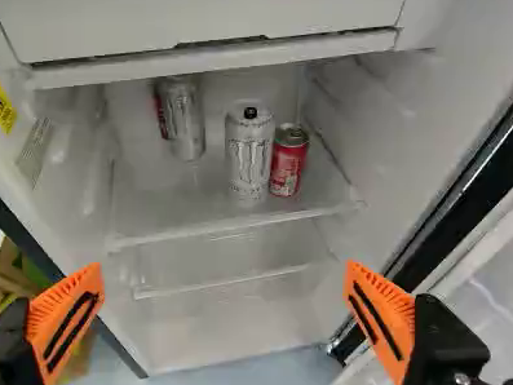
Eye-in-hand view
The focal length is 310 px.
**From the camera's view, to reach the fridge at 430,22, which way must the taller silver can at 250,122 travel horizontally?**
Right.

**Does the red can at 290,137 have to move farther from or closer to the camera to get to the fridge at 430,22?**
Closer.

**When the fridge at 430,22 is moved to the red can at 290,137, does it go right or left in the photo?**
Left.

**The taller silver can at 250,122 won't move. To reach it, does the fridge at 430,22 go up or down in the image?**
Down.

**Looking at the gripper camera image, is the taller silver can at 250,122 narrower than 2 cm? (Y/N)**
N.

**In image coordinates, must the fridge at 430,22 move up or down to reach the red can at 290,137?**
Down.

